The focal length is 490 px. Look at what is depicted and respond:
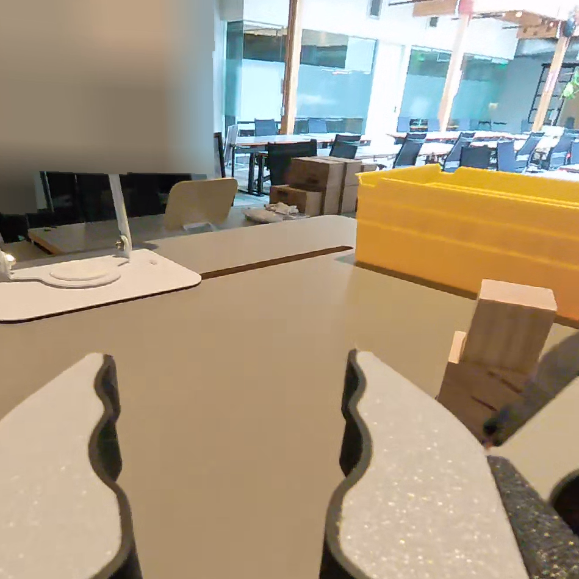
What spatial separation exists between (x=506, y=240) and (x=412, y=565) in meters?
0.528

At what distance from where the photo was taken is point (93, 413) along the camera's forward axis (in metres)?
0.094

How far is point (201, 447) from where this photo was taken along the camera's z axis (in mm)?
273

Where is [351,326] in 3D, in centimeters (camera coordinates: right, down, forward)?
(5.4, 4.0, 46.7)

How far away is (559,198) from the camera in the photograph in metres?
0.706

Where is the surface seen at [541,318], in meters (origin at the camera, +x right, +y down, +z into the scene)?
(0.132, 0.020, 0.282)

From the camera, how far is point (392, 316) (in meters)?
0.500

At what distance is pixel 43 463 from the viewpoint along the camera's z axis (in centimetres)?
7.9

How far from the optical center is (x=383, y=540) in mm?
71

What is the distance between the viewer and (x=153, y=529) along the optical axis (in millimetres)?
209

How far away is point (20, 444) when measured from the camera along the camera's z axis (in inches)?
3.29

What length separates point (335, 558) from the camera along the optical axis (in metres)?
0.066

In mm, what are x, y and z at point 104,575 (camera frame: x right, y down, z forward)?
(-26, 40, 59)
